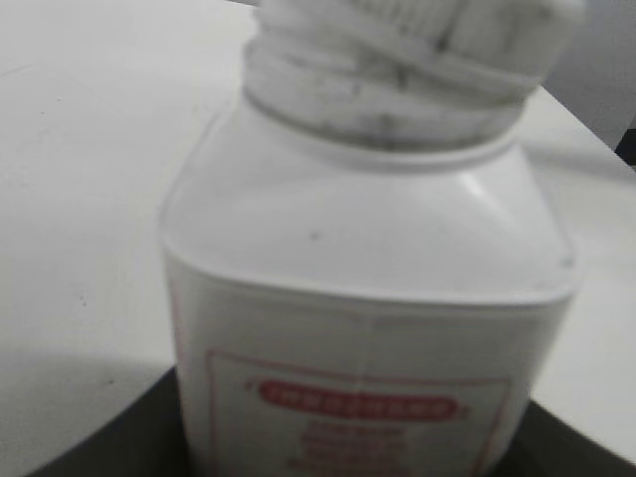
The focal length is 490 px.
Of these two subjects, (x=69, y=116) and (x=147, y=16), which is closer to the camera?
(x=69, y=116)

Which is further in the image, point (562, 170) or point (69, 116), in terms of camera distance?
point (562, 170)

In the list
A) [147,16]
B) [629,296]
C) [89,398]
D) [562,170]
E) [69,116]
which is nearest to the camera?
[89,398]

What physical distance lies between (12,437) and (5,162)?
139 mm

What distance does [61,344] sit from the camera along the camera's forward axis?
0.14 meters

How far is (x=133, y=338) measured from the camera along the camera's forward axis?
0.479ft

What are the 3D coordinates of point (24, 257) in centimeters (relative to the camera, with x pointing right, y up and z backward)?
(-9.9, -1.2, -16.6)

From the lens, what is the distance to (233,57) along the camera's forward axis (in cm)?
40.2

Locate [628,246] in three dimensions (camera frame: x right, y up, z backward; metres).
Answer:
(0.157, -0.012, -0.249)

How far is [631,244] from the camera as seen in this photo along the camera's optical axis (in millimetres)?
251

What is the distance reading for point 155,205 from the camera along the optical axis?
20.7 centimetres

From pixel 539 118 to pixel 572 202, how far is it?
0.492 ft

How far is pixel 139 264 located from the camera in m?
0.17

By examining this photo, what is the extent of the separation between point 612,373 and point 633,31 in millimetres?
559

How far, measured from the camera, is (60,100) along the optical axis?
0.27 m

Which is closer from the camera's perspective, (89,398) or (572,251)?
(89,398)

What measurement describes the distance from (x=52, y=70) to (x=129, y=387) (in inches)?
9.98

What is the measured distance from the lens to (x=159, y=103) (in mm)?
296

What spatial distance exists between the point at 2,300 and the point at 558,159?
328mm

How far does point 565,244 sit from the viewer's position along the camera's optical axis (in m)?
0.24

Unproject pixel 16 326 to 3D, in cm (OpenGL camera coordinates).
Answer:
(-8.7, -3.0, -14.2)

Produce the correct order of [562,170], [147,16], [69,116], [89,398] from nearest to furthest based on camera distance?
1. [89,398]
2. [69,116]
3. [562,170]
4. [147,16]

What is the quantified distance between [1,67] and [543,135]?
1.216 feet
